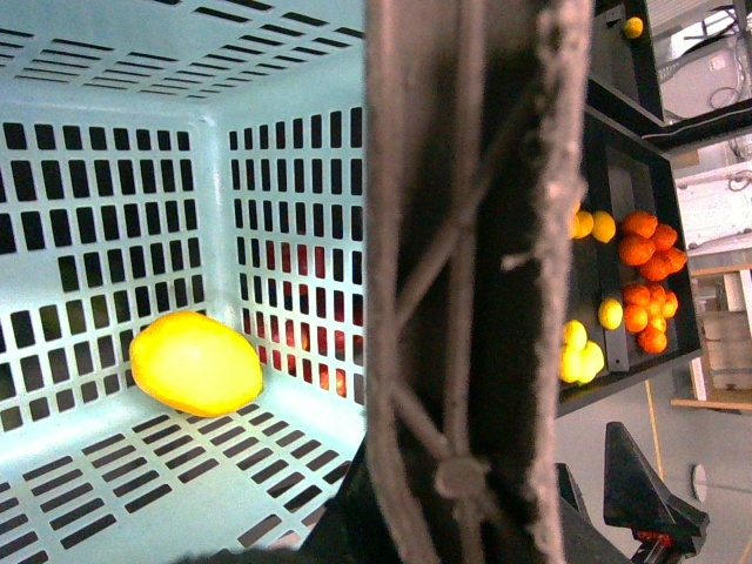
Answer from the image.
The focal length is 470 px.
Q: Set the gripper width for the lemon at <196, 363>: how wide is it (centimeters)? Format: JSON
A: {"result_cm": 6.0}
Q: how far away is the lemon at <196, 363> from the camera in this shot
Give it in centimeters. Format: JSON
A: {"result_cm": 29.0}
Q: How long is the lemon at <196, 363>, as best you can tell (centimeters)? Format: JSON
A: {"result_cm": 8.4}
